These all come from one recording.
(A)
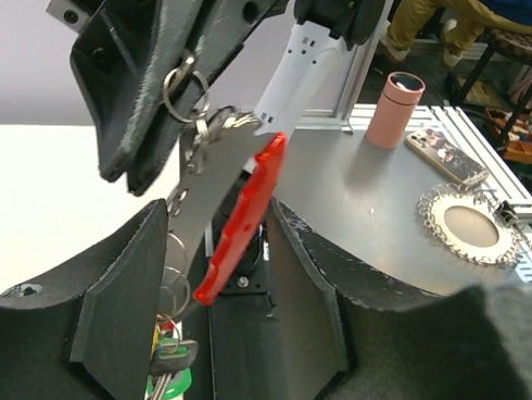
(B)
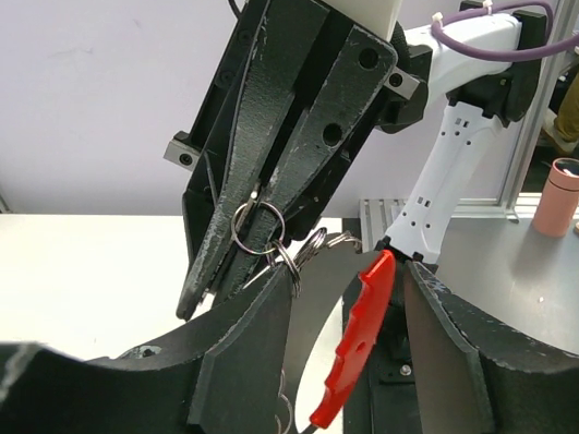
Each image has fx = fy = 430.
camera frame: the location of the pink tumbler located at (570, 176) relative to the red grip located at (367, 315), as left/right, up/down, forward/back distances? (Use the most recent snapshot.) 363 mm to the right, 124 mm up and 501 mm forward
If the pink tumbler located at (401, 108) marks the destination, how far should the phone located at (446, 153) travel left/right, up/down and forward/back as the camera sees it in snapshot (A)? 108 mm to the left, 80 mm up and 50 mm back
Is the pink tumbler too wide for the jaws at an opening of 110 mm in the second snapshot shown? no
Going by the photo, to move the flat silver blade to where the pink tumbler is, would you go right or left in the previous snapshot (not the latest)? right
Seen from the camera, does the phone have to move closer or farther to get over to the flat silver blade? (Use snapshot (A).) closer
